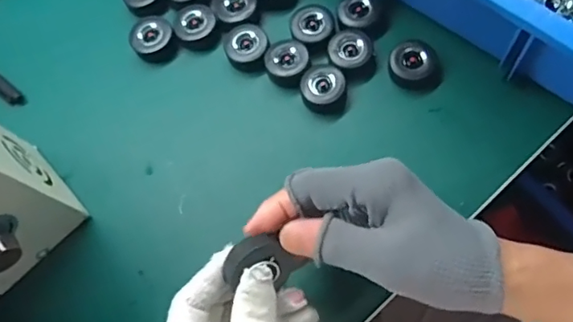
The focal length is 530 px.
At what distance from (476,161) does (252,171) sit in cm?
17.7

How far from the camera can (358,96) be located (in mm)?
435

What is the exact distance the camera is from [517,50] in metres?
0.369

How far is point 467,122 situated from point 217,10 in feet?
0.751

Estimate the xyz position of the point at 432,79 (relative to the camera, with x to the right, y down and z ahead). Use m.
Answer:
(0.118, -0.066, 0.422)

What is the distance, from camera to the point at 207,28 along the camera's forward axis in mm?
451

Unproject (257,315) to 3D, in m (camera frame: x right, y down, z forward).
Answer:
(-0.016, 0.085, 0.292)

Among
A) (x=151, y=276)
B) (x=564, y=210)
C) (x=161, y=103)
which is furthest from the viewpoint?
(x=564, y=210)

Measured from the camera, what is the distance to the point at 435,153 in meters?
0.415

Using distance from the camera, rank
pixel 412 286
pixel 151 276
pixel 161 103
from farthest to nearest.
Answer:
1. pixel 161 103
2. pixel 151 276
3. pixel 412 286

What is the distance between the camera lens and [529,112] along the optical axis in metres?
0.410

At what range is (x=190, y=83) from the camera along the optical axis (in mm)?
453

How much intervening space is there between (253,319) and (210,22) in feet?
0.868

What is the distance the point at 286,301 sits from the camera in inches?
12.12

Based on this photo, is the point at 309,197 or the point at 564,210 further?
the point at 564,210

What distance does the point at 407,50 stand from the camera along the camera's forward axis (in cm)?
41.9

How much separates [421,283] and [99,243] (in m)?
0.253

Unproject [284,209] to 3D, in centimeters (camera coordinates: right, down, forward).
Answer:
(-0.1, 2.8, 30.7)

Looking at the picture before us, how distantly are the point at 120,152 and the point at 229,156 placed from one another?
0.093m

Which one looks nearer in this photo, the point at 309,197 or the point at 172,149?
the point at 309,197

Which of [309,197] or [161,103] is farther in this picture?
[161,103]

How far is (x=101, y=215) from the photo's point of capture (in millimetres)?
423

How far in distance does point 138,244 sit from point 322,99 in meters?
0.182
